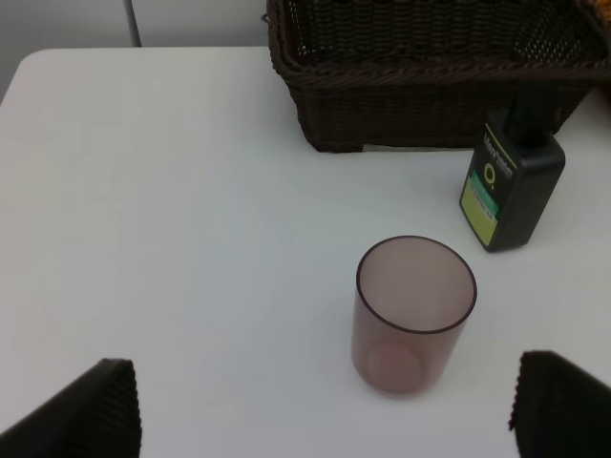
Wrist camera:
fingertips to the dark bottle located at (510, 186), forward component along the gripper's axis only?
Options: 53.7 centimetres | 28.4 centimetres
28.4 centimetres
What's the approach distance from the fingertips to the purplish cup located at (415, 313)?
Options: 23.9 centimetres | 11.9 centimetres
23.9 centimetres
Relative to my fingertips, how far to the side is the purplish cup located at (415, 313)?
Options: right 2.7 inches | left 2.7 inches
right 2.7 inches
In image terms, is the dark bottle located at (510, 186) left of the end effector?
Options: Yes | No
No
